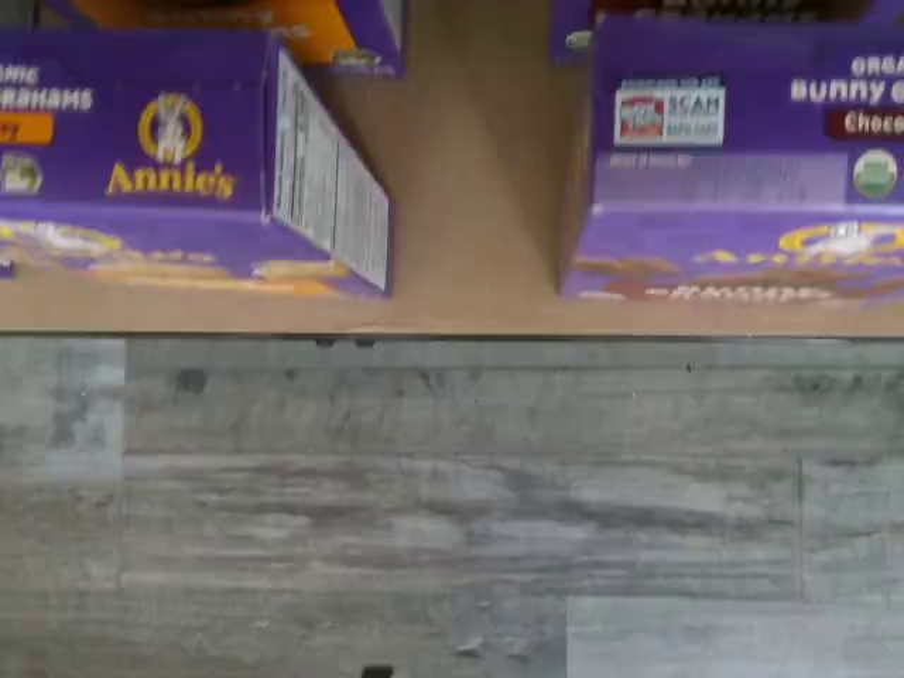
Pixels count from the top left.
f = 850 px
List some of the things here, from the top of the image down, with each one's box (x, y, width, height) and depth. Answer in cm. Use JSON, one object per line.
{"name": "purple cracker box", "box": [562, 17, 342, 287], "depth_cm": 19.8}
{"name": "purple cracker box", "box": [0, 31, 390, 266], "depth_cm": 20.9}

